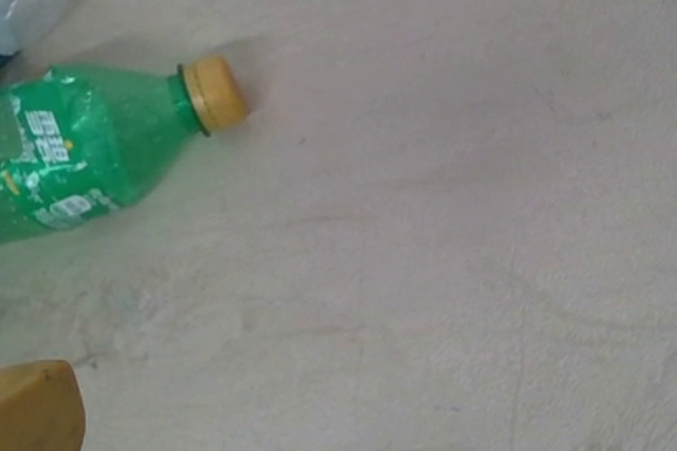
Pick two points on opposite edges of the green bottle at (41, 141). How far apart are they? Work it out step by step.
True span: about 5.8 cm
Edges: (21, 84), (73, 227)
Span in pixels = sqrt((73 - 21)^2 + (227 - 84)^2) = 152 px
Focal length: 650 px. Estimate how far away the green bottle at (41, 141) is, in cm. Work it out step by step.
Distance from the camera = focal length * true span / span in pixels = 650 * 5.8 / 152 = 24.8 cm
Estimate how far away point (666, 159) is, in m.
0.24
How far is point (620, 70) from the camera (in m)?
0.26
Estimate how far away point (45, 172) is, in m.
0.24
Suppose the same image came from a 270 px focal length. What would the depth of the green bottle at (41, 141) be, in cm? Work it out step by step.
Distance from the camera = focal length * true span / span in pixels = 270 * 5.8 / 152 = 10.3 cm
